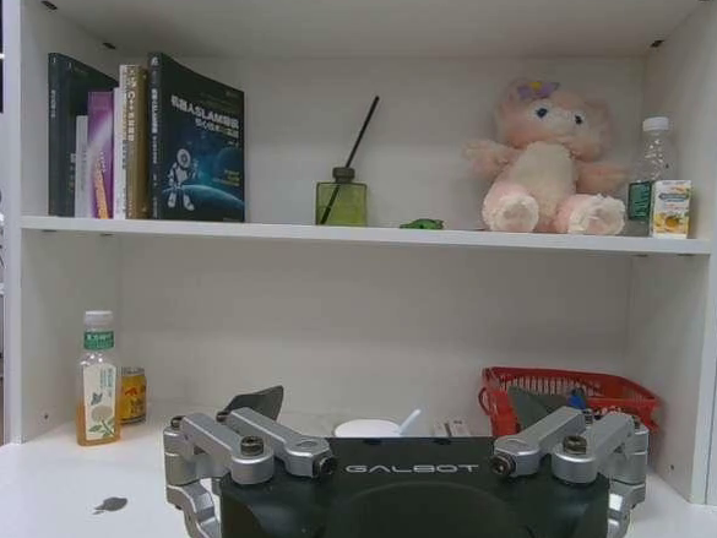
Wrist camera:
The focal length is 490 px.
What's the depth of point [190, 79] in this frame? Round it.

81cm

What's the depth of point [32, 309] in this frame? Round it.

75cm

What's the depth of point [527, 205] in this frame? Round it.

65cm

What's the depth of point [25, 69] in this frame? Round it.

73cm

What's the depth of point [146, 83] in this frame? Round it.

75cm

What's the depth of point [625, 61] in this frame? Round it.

83cm

